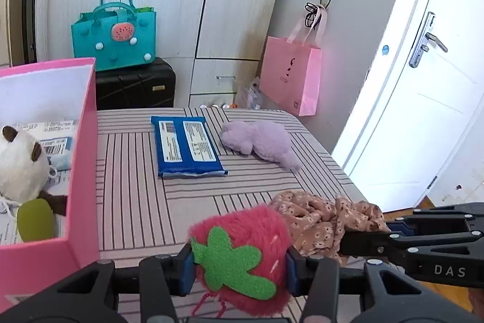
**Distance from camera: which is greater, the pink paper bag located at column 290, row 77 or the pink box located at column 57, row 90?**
the pink paper bag

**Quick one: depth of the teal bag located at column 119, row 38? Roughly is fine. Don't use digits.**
twenty-nine inches

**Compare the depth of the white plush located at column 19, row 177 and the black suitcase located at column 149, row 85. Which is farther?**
the black suitcase

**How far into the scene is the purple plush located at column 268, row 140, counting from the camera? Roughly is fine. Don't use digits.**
fifteen inches

